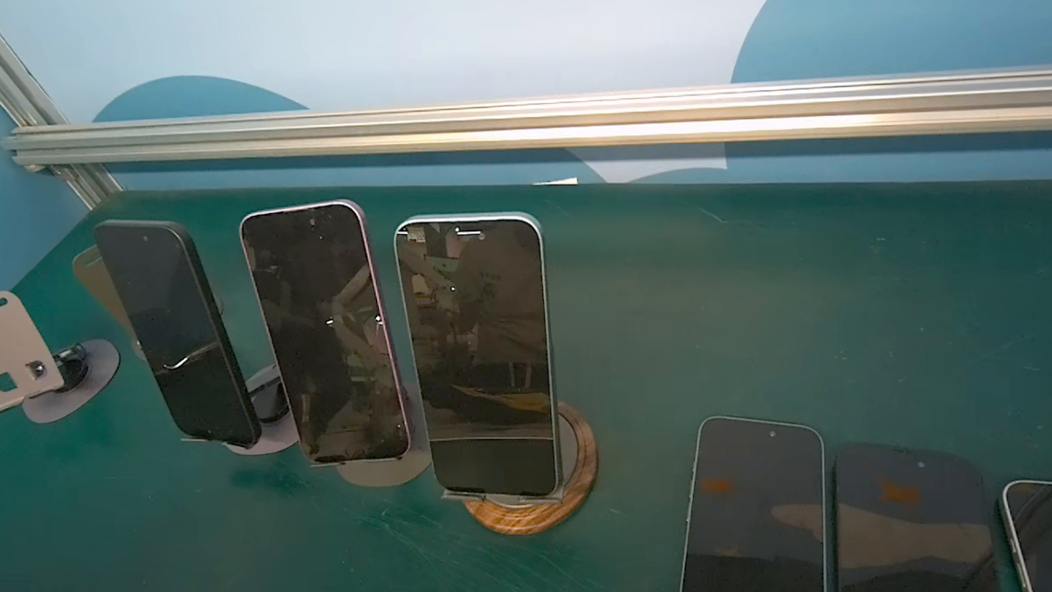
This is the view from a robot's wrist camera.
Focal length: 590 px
[INFO] more distant of the round wooden stand / the dark-screened upright phone: The round wooden stand.
[INFO] physical length of the dark-screened upright phone: 6 inches.
[INFO] required jaw opening for the dark-screened upright phone: 3 inches.
